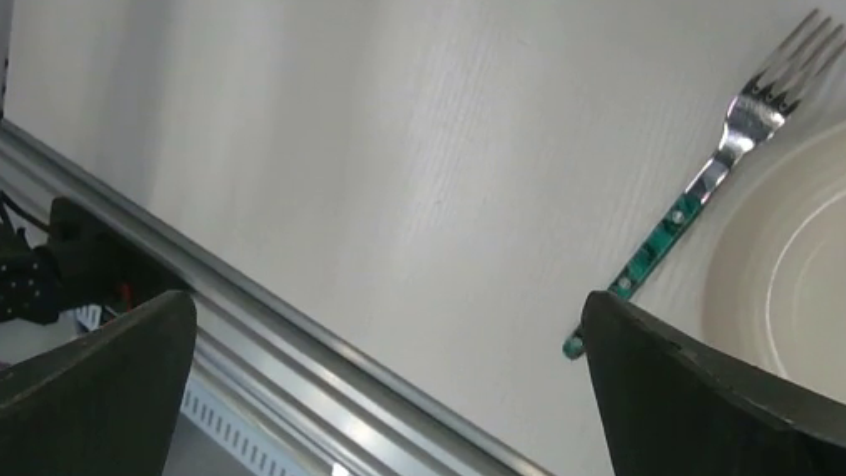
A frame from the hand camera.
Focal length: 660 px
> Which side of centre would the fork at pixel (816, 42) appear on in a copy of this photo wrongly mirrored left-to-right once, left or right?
Left.
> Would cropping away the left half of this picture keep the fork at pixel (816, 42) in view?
Yes.
